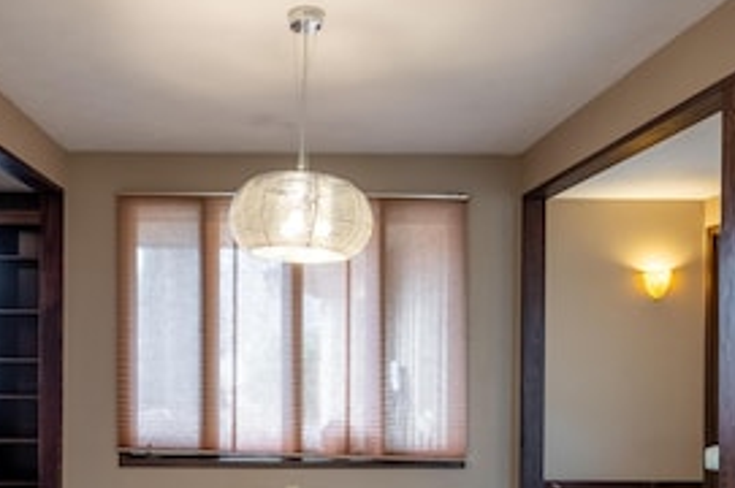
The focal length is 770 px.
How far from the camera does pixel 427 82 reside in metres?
3.73

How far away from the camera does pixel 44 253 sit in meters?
4.72

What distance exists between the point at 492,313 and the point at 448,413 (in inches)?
28.2

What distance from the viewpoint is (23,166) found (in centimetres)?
405

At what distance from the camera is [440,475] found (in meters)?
4.94

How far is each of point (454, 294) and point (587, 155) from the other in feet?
4.43

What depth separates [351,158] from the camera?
203 inches

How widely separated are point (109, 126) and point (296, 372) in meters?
1.89

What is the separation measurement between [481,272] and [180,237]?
1978 millimetres

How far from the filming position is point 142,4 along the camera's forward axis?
277 centimetres

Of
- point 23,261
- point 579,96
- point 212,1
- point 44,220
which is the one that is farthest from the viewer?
point 23,261

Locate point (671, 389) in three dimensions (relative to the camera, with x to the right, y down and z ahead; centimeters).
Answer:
(261, 130, 688)

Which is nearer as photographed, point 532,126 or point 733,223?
point 733,223

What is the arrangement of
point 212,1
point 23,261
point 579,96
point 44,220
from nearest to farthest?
point 212,1, point 579,96, point 44,220, point 23,261

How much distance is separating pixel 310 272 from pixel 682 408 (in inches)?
151

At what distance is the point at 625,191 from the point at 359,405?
3.15 metres

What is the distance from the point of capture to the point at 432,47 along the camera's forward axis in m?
3.30

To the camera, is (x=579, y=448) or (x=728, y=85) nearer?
(x=728, y=85)

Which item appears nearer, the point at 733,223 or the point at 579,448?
the point at 733,223

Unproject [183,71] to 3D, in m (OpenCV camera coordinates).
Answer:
(-0.84, -0.75, 3.48)

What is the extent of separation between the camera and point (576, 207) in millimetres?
7090

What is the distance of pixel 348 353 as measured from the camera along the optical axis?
4.95 metres

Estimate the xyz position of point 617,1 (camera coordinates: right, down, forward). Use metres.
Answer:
(0.84, -0.81, 2.92)
